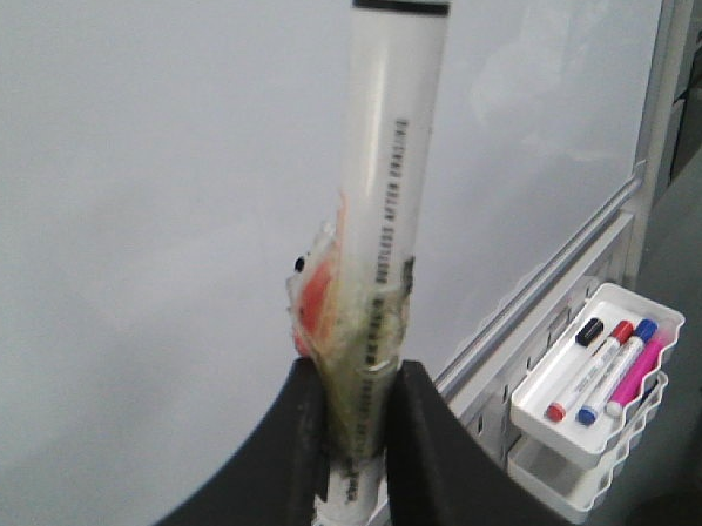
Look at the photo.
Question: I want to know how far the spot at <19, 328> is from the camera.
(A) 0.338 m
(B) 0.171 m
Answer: B

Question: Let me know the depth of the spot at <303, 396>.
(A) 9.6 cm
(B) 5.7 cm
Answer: A

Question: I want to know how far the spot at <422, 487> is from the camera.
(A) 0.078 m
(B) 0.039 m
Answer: A

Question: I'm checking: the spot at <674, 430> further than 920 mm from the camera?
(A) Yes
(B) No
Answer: A

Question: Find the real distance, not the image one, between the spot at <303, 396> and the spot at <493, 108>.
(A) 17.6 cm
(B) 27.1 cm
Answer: B

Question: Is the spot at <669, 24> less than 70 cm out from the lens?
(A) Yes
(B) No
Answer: A

